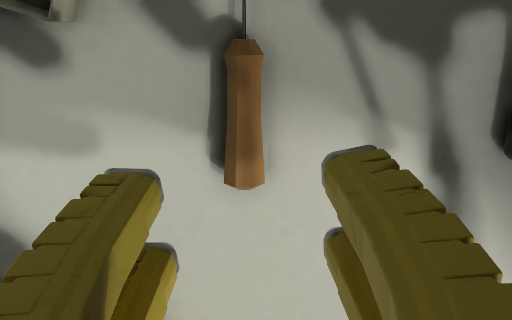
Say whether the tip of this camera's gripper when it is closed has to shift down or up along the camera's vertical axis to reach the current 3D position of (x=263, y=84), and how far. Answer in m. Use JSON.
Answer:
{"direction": "up", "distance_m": 0.060}

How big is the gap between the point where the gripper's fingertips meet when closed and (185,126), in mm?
96

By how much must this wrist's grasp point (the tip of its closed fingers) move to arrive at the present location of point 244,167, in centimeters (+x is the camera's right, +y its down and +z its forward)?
(-0.2, -1.7, 6.7)

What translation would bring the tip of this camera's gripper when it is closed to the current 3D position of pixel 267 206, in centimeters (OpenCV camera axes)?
(1.0, 0.5, 9.6)

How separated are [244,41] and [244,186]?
0.071 metres

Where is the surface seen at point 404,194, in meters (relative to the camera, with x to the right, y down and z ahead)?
(0.038, 0.009, 0.109)

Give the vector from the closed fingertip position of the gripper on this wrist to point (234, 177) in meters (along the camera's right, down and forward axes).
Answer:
(-0.007, -0.012, 0.069)

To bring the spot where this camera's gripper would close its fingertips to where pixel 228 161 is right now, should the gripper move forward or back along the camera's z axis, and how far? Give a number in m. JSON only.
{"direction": "forward", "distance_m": 0.070}

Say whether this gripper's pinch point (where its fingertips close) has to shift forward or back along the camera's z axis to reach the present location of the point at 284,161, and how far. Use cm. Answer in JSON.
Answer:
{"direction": "forward", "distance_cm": 8.8}

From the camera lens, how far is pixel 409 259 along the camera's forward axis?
0.088 metres

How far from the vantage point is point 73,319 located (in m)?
0.083

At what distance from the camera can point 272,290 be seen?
0.258m

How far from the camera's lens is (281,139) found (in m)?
0.230

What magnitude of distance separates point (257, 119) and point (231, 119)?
0.013 meters

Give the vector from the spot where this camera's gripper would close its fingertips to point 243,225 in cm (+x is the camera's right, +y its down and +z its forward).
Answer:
(-0.4, 1.6, 9.9)

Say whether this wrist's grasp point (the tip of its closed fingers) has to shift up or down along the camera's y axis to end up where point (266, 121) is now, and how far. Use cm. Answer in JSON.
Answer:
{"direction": "up", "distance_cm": 4.2}

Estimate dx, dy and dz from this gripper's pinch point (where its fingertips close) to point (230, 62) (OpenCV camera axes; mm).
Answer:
(-9, -68, 56)

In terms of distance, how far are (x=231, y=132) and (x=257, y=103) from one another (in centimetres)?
1.9

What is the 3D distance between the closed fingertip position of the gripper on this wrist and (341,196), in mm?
40

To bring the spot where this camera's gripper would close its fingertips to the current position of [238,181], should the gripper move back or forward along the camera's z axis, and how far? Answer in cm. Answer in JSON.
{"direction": "forward", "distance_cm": 6.9}
